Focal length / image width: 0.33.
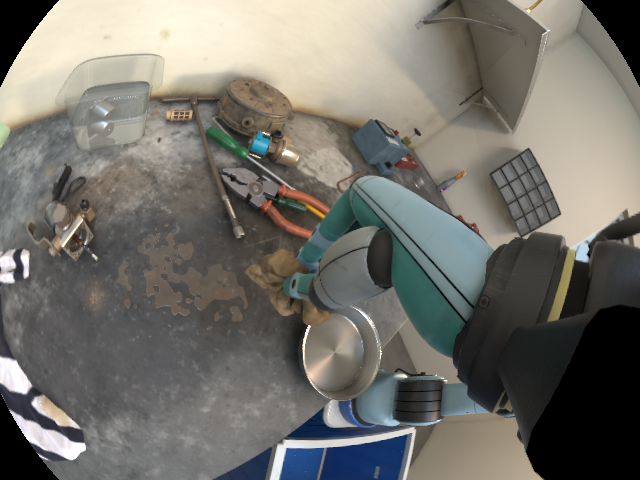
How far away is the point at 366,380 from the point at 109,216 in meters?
0.449

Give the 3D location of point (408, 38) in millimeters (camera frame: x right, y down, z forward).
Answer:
(261, -595, 391)

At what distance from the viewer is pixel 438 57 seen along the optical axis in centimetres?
48.7

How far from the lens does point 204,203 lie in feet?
0.951

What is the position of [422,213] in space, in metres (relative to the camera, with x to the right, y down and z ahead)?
(0.041, -0.011, 0.079)

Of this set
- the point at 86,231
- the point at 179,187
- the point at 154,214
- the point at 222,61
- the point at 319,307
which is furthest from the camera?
the point at 222,61

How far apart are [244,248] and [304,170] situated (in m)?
0.246

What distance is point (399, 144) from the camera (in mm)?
669

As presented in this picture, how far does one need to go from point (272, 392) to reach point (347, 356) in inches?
5.29

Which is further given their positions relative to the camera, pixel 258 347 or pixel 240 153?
pixel 240 153

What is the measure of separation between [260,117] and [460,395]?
2.314 feet

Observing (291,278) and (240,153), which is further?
(240,153)

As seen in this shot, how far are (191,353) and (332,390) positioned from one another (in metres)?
0.206

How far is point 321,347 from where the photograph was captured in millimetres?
291

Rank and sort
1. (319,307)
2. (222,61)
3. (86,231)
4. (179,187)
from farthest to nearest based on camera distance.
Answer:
(222,61), (179,187), (86,231), (319,307)

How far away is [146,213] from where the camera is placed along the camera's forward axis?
0.226m

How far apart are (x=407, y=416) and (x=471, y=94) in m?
1.450

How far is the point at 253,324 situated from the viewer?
0.857 ft

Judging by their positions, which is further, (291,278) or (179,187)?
(179,187)

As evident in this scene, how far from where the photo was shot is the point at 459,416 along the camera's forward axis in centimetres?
129.3

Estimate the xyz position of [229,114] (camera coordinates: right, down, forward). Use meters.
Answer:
(-0.178, -0.247, 0.344)

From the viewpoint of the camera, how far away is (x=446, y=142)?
1117 mm

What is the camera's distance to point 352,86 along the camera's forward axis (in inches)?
21.70
